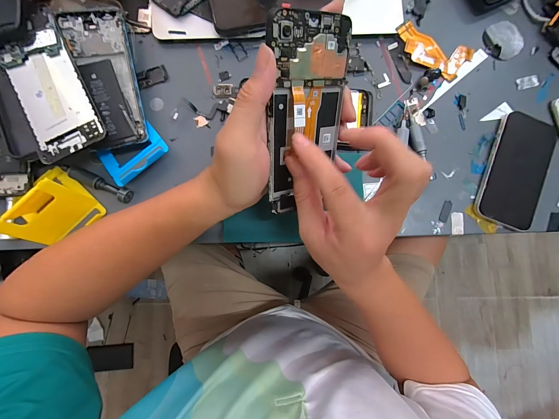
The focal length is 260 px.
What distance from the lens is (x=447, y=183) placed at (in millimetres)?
331

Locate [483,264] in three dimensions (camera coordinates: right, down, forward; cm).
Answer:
(85.3, 23.1, 106.8)

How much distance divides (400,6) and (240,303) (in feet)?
1.856

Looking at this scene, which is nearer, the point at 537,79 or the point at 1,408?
the point at 1,408

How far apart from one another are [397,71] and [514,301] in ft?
3.982

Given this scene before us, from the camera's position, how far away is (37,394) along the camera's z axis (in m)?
0.204

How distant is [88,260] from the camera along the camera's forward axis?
23.3 cm

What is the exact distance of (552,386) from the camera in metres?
1.004

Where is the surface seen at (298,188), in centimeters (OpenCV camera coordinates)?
(1.6, -1.8, 22.0)

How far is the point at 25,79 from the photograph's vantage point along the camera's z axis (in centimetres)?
26.7

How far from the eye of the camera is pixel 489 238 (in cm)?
107.3

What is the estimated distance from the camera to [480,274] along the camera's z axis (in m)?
1.061

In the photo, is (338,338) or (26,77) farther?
(338,338)

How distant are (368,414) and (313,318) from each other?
0.267 meters

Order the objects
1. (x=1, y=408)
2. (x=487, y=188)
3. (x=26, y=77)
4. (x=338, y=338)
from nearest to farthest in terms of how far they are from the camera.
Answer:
(x=1, y=408) → (x=26, y=77) → (x=487, y=188) → (x=338, y=338)

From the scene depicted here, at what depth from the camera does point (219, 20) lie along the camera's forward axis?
12.37 inches

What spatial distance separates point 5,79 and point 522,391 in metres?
1.683

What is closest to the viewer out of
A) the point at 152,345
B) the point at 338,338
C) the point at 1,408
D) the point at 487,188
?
the point at 1,408

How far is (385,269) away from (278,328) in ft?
0.747

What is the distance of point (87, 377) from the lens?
0.783 feet

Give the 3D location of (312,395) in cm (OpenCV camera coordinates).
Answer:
(3.3, 18.5, 25.4)

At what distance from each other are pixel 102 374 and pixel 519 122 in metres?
1.329
